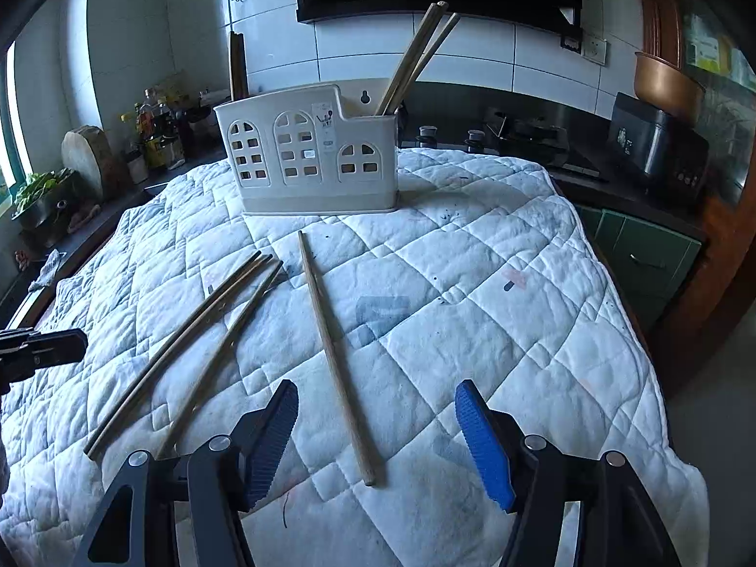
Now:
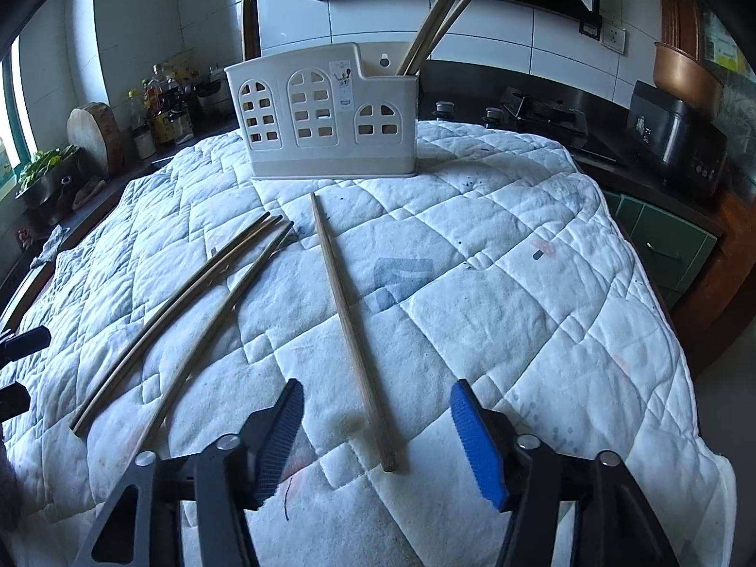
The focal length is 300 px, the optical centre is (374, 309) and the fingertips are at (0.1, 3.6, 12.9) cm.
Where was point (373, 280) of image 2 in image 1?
[355, 317]
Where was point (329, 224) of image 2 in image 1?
[315, 263]
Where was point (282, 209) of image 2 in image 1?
[272, 247]
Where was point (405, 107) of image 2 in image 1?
[384, 145]
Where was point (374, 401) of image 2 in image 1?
[356, 426]
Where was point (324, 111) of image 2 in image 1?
[308, 151]
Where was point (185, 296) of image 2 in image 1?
[187, 332]
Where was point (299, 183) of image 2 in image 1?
[288, 220]
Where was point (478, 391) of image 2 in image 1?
[448, 415]
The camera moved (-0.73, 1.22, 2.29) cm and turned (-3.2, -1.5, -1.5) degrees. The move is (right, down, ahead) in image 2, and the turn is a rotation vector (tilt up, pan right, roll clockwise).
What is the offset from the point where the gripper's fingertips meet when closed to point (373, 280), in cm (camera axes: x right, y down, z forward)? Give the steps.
In image 1: (355, 317)
Lens distortion: small
With the camera's turn undone = (355, 317) rotated by (3.2, 1.5, 1.5) degrees = (363, 300)
Shift in y = 300 - 280 = 20 px
Pixels from centre = 300 - 309 = -9 px
Depth = (focal length * move down - pixels from centre * move ahead) / shift = (300 * 1.22 - (-9) * 2.29) / 20 = (366 - (-20.61)) / 20 = 386.61 / 20 = 19.3 cm
Right of the camera = (x - centre x) * depth / focal length = (373 - 374) * 19.3 / 300 = -0.1 cm
Down from the camera = (y - centre y) * depth / focal length = (280 - 309) * 19.3 / 300 = -1.9 cm
From the fingertips = (right, down, depth) - fingertips = (-0.1, -1.9, 19.3) - (0.1, 3.6, 12.9) = (-0.2, -5.5, 6.4) cm
Between the fingers? no
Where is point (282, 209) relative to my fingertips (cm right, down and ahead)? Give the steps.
In image 1: (272, 247)
Lens distortion: too large to triangulate
Depth: about 25.5 cm
Right of the camera: about -8.4 cm
Down from the camera: about -9.2 cm
From the fingertips = (right, down, depth) - fingertips = (-8.4, -9.2, 25.5) - (0.1, 3.6, 12.9) = (-8.5, -12.8, 12.6) cm
Between the fingers? no
